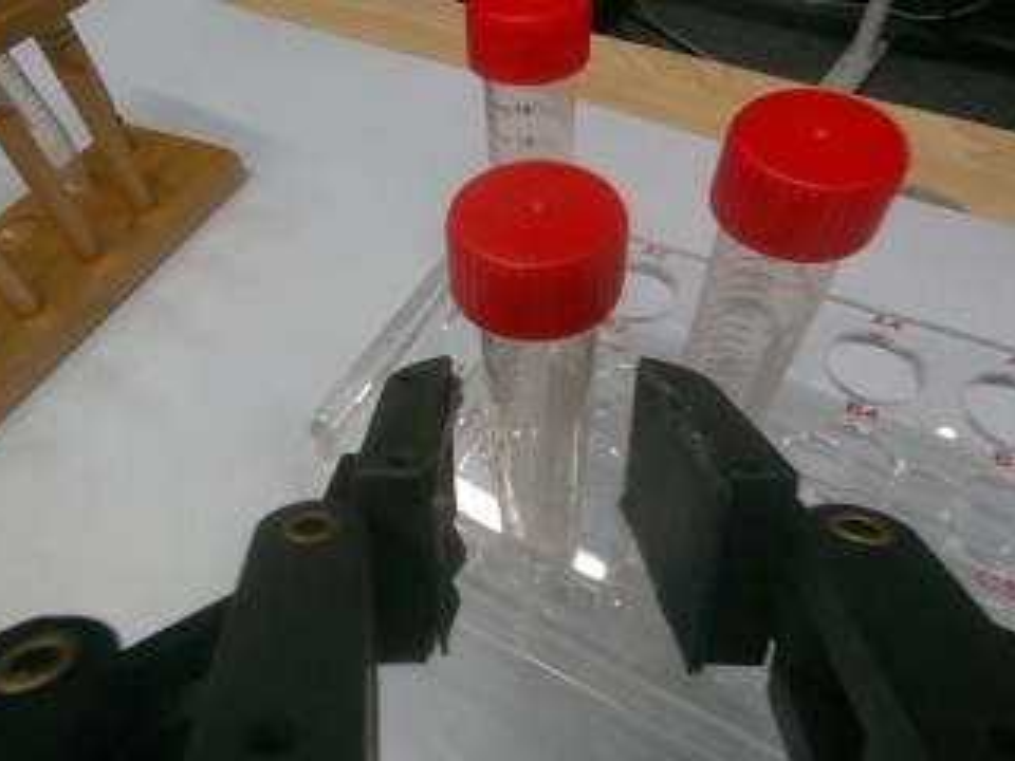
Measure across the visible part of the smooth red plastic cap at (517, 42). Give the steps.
True span ≈ 2.0 cm
Edge pixels: (467, 42), (588, 42)
Span in the image = 588 − 467 = 121 px
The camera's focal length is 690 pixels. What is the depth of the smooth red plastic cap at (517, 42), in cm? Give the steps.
Depth = focal length × true span ÷ span in the image = 690 × 2.0 ÷ 121 = 11.4 cm
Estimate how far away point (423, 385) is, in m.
0.09
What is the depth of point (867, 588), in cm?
6.0
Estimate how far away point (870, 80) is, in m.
1.39
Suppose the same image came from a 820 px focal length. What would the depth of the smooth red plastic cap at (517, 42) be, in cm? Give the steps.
Depth = focal length × true span ÷ span in the image = 820 × 2.0 ÷ 121 = 13.6 cm
